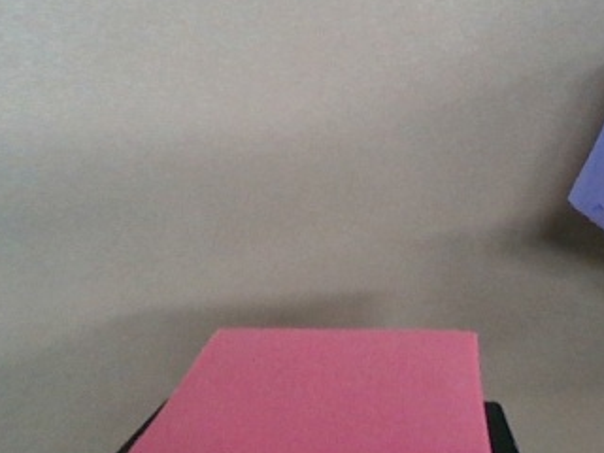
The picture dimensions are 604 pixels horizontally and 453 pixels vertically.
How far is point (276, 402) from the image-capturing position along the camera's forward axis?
0.14 metres

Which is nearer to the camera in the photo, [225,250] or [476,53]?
[476,53]

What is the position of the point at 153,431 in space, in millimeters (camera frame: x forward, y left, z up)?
(132, 25, -35)

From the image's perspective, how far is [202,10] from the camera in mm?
220

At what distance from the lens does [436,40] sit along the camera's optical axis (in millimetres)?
219

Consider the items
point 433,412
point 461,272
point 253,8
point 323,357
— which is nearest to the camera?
point 433,412

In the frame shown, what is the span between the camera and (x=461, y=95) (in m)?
0.22

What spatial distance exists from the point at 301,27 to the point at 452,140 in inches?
2.32

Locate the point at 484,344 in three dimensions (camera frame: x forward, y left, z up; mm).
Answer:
(248, -63, -40)

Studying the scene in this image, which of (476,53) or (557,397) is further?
(557,397)

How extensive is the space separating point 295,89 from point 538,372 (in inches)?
5.03

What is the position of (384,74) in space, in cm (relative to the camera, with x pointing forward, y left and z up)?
(22.3, -2.6, 4.7)

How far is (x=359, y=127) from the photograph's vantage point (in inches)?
8.99

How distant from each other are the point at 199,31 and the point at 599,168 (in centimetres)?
12.9

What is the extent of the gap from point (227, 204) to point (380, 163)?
5.1 centimetres

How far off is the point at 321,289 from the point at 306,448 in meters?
0.12

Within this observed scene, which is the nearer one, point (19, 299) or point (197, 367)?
point (197, 367)

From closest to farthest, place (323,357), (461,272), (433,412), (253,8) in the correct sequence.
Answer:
(433,412)
(323,357)
(253,8)
(461,272)

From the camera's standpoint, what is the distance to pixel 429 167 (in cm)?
23.1

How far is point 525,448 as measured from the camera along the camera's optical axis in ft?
0.85

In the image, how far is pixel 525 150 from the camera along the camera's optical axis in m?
0.23

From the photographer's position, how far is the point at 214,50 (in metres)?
0.22

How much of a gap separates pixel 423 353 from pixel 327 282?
0.09 meters
